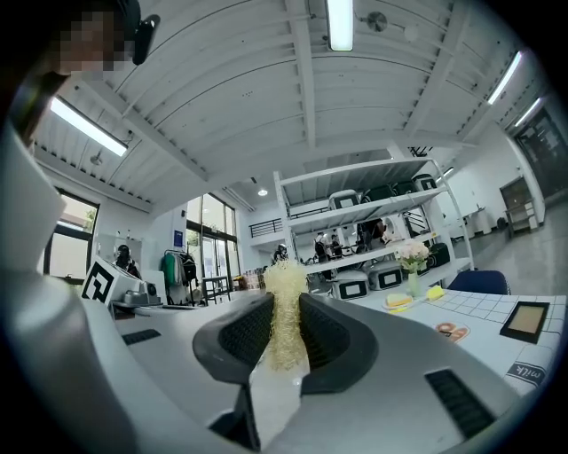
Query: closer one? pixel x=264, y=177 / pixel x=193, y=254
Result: pixel x=193, y=254
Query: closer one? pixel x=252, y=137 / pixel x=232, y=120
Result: pixel x=232, y=120
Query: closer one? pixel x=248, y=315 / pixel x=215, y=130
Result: pixel x=248, y=315
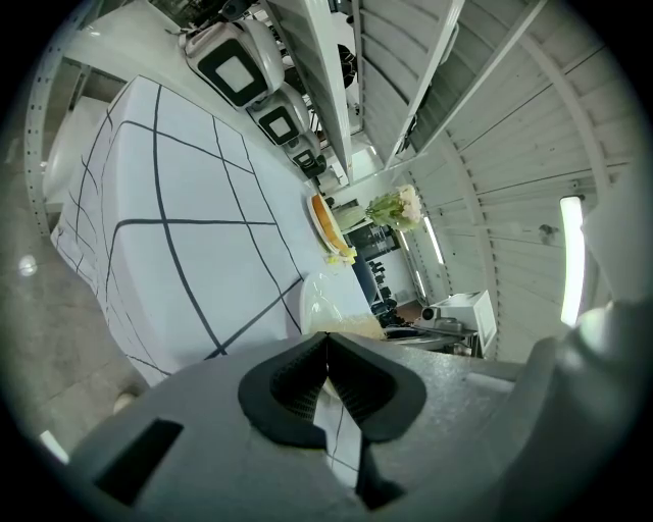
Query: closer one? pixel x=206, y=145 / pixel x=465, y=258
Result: pixel x=206, y=145
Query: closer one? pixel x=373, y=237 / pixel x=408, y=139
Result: pixel x=408, y=139
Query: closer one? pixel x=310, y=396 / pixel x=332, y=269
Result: pixel x=310, y=396
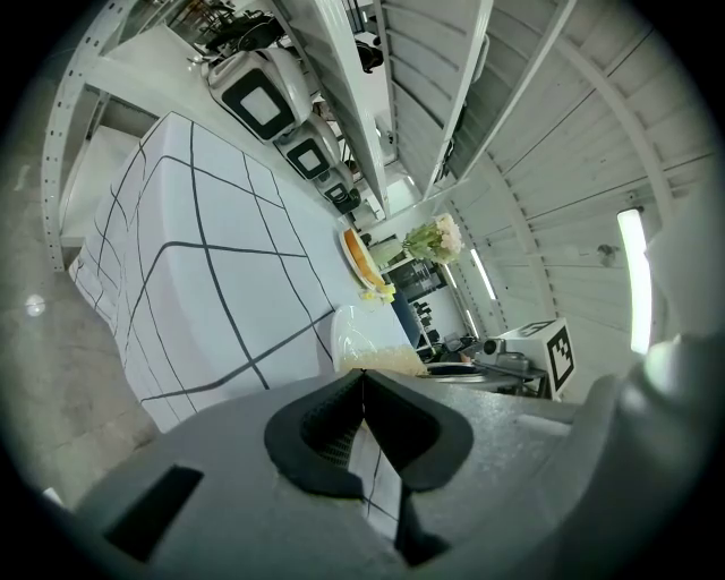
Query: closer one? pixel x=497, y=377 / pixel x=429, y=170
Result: pixel x=497, y=377
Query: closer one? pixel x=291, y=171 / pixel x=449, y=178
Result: pixel x=291, y=171
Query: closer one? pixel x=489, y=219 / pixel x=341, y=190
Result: pixel x=341, y=190
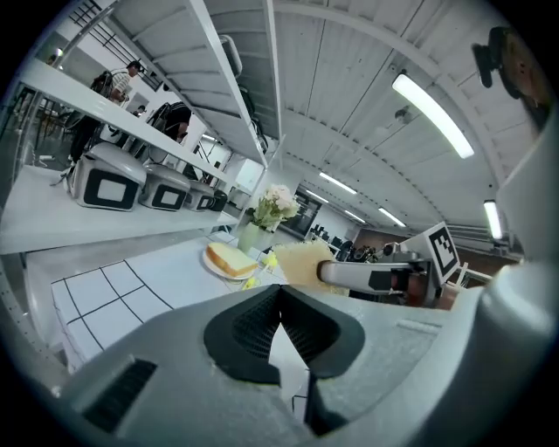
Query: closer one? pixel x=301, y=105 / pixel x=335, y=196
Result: pixel x=301, y=105
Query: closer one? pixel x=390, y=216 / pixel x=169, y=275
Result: pixel x=169, y=275
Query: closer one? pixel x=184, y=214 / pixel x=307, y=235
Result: pixel x=184, y=214
